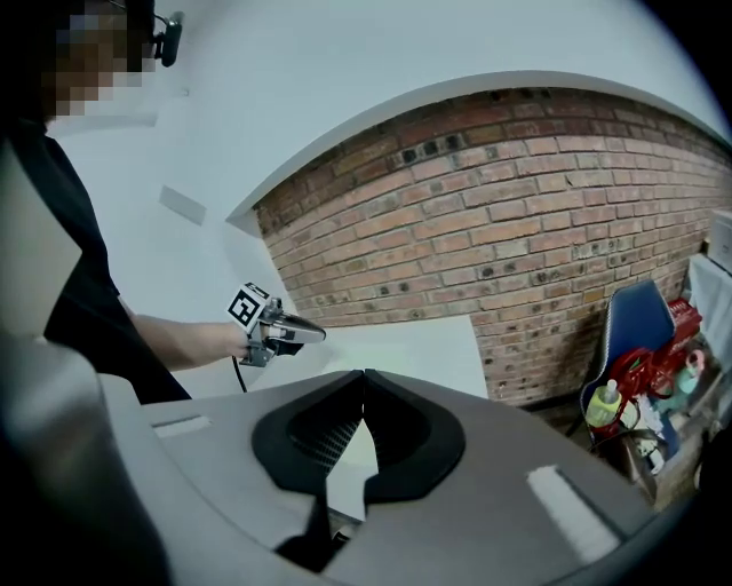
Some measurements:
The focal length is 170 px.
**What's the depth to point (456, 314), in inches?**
~23.4 inches

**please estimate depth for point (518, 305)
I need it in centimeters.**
~49.6 centimeters

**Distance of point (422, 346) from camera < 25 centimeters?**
no

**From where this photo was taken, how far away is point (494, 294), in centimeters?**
~51.8 centimeters

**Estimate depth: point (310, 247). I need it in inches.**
~27.2 inches

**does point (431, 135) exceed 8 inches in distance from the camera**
yes

